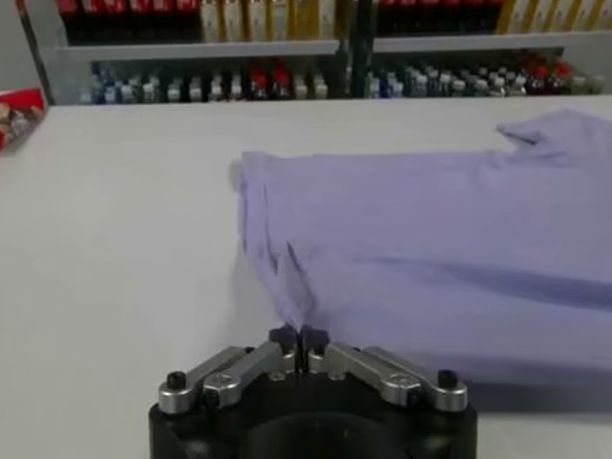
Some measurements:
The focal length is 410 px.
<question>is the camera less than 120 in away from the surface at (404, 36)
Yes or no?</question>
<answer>yes</answer>
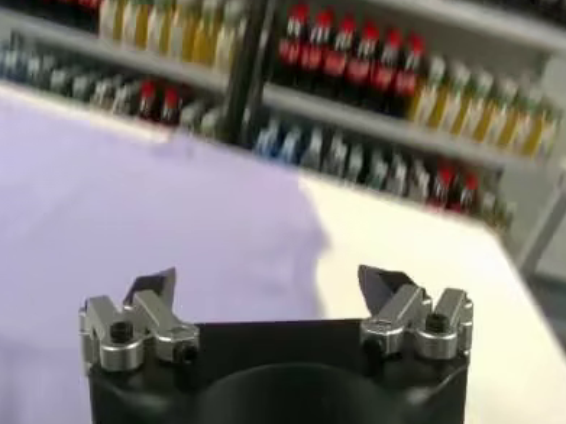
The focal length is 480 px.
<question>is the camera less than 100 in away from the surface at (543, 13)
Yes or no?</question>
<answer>yes</answer>
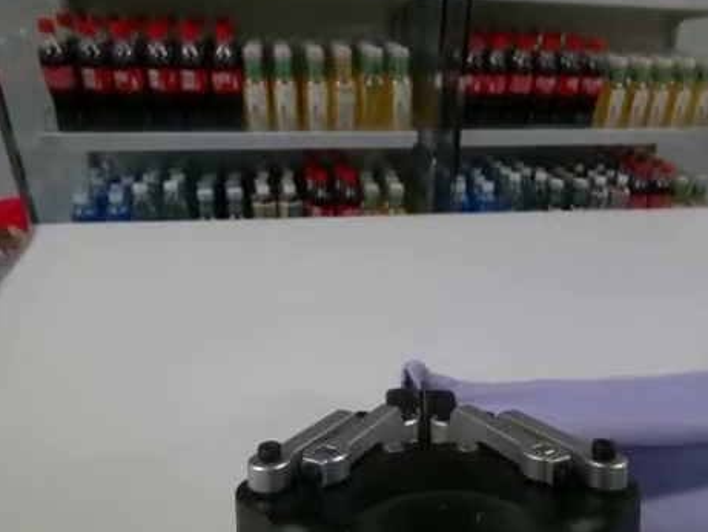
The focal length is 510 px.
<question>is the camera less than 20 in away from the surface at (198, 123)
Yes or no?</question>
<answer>no</answer>
